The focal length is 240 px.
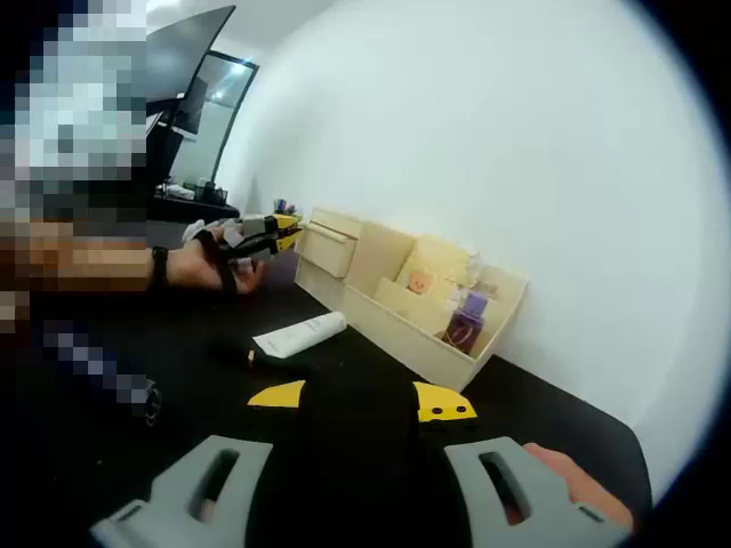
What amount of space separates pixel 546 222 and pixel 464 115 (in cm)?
30.3

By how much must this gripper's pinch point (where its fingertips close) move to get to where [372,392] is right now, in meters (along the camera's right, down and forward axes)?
(-0.002, 0.060, 0.087)

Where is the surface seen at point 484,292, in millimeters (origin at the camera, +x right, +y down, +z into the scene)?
(206, 34, 372)

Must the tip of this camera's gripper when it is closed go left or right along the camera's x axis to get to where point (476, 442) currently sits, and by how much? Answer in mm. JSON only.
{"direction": "right", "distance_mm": 25}

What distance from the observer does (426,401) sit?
8.8cm

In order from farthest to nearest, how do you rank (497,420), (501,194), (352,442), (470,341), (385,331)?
(501,194) → (385,331) → (470,341) → (497,420) → (352,442)

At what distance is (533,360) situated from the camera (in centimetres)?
33.5

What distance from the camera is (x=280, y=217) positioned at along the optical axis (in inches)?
13.43

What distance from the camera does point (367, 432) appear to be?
161 millimetres

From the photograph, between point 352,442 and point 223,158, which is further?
point 223,158

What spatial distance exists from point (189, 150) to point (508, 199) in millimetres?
2774

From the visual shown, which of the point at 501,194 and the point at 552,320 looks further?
the point at 501,194

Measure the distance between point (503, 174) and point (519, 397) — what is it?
1.292 ft

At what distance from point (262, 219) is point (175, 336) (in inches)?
7.97

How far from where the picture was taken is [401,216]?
54.8cm

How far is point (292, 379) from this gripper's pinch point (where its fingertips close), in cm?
11.1

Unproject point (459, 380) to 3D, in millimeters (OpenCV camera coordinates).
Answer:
(105, 117, 228)

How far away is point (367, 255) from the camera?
35.8 cm

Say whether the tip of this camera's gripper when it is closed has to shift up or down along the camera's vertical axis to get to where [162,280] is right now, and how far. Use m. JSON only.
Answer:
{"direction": "up", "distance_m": 0.047}

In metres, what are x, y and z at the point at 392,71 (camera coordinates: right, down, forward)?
(0.094, -0.649, 0.572)

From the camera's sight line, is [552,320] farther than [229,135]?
No

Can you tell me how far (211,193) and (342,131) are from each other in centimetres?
100.7

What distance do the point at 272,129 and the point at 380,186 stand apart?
975 millimetres

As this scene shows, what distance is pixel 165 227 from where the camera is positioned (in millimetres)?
496

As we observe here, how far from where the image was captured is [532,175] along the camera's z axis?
34.4 cm

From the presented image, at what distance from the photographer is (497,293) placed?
365 mm

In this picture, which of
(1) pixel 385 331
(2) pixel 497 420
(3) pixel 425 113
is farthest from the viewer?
(3) pixel 425 113
